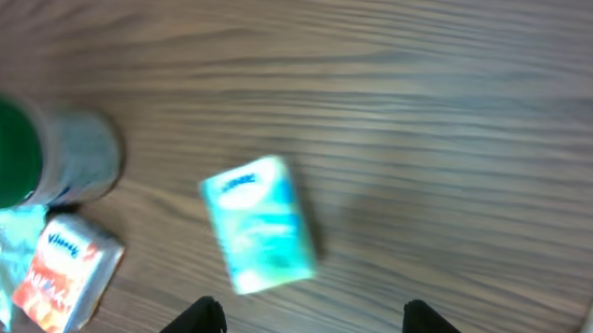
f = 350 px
Which direction, right or left from the camera's perspective, does the jar travel if someone pushes it directly away from the teal packet at (249, 194)? -> Left
If the teal packet at (249, 194) were knocked directly away from the jar, would it slide toward the right or left edge of the picture? -> Right
